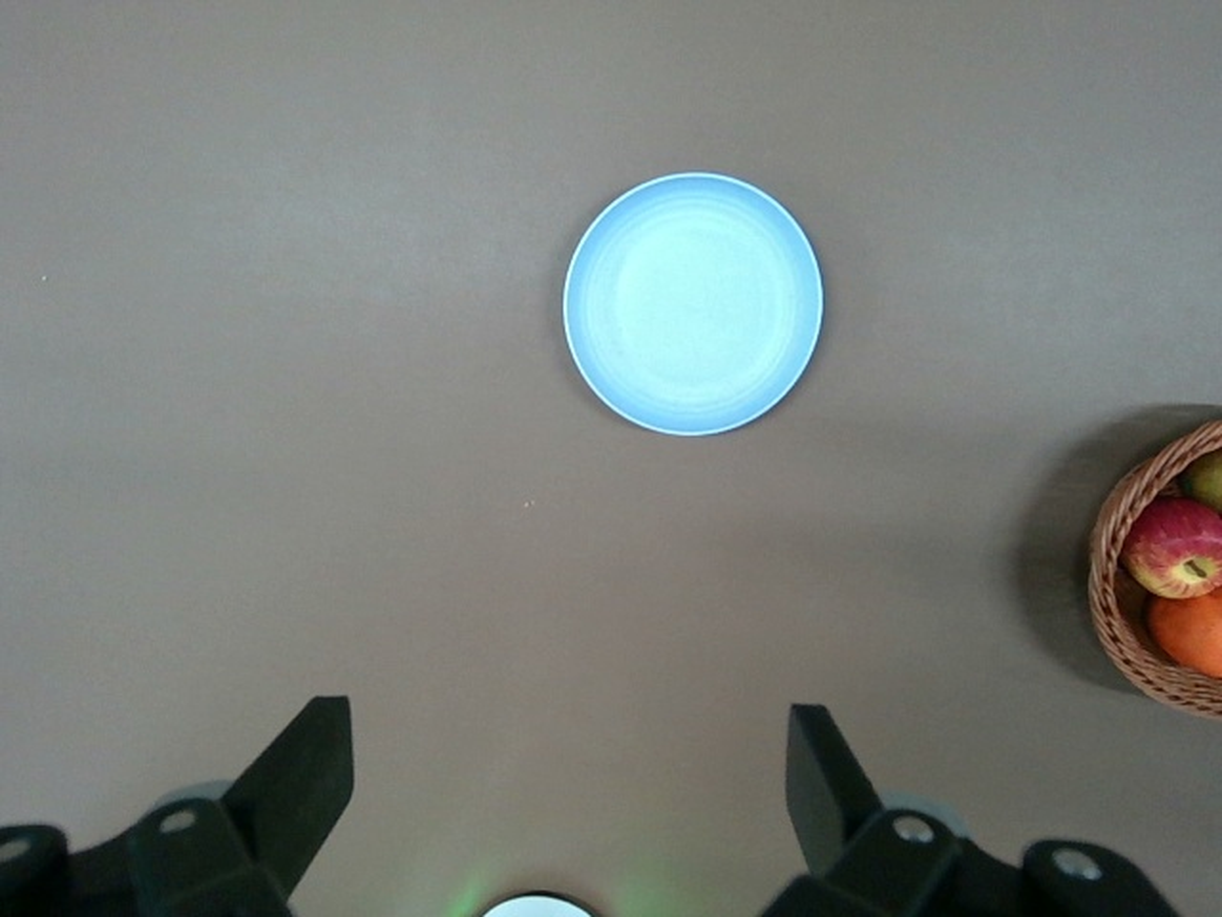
Straight-line distance, the apple near (1173, 545) to the blue plate near (694, 287)? A rough figure will do. Don't use digits.
sixteen inches

Would you say the blue plate near (694, 287) is wider than 10 inches?
no

Give the depth of the orange relative to the camera. A rough figure will do. Don't use digits.
twenty-two inches

